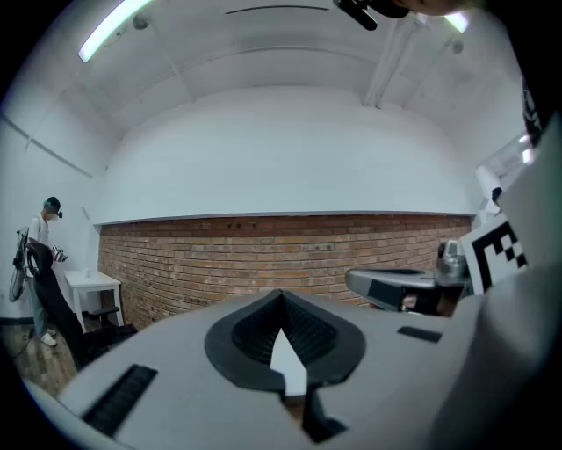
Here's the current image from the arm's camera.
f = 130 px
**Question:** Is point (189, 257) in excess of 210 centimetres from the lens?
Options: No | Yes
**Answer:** No

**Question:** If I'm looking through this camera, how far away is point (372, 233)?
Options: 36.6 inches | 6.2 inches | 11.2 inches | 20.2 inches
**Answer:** 36.6 inches

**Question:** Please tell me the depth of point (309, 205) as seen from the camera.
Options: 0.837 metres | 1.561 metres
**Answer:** 0.837 metres

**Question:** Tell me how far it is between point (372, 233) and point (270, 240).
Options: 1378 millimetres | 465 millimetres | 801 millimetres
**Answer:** 801 millimetres

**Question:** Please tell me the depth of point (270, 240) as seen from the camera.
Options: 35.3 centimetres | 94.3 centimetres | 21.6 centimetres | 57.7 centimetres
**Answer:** 94.3 centimetres

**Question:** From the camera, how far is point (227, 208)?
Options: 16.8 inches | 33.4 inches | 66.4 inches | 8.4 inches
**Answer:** 33.4 inches

